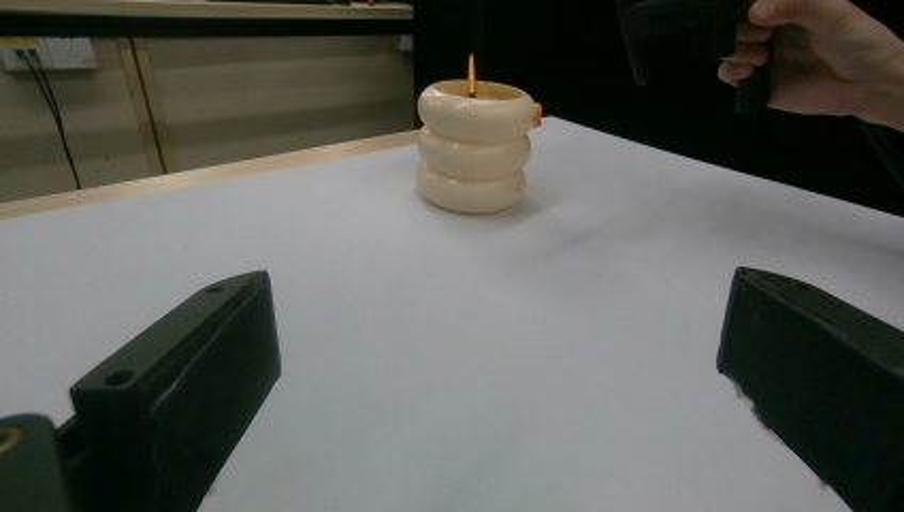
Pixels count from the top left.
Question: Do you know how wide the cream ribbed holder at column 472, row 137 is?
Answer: 9.9 cm

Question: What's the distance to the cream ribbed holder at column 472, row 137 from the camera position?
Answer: 37.1 cm

